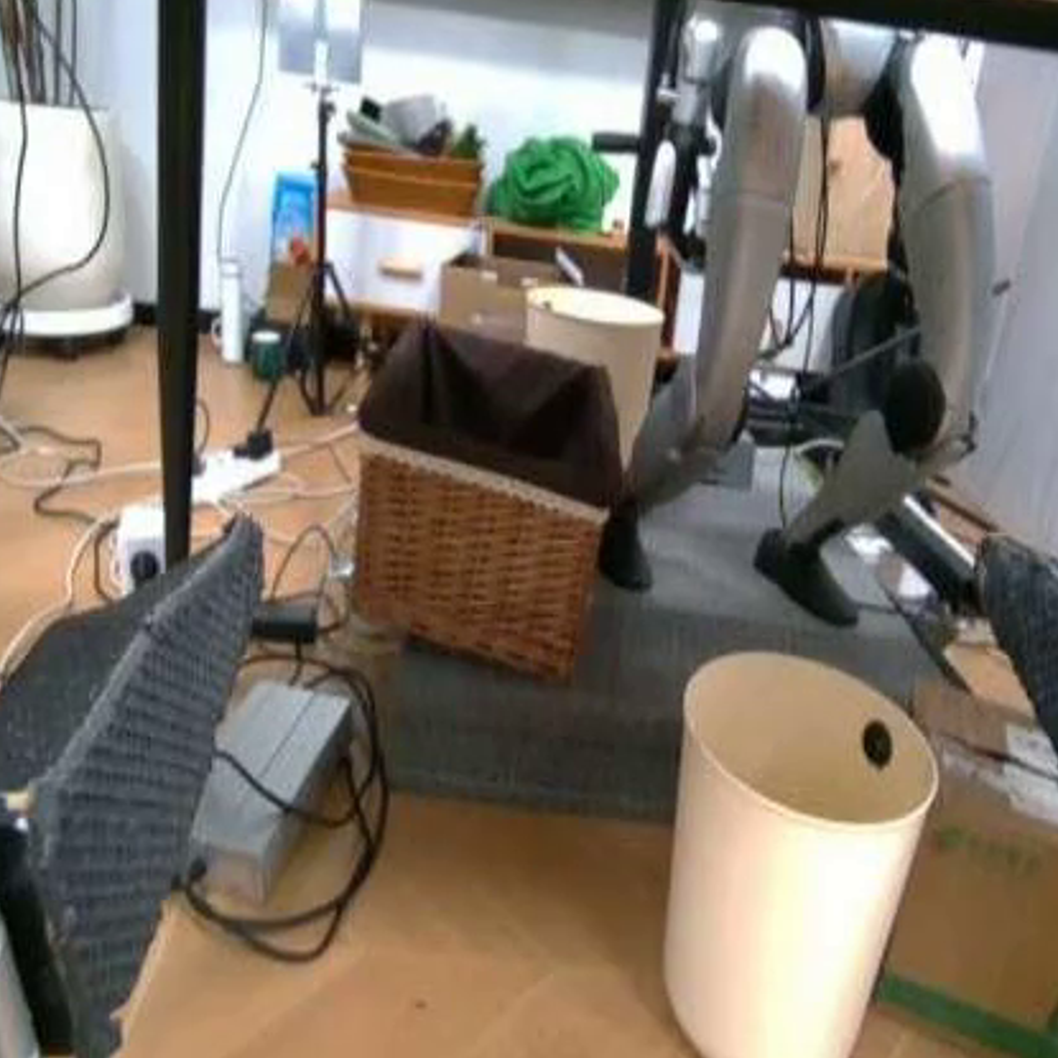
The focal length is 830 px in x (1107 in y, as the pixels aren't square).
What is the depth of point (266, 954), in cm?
83.1
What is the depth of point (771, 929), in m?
0.699
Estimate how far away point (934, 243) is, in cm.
106.3
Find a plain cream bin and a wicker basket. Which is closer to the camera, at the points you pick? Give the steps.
Plain cream bin: pixel (806, 776), depth ≈ 85.5 cm
Wicker basket: pixel (472, 557), depth ≈ 102.4 cm
Comparison: 85.5 < 102.4
Closer: plain cream bin
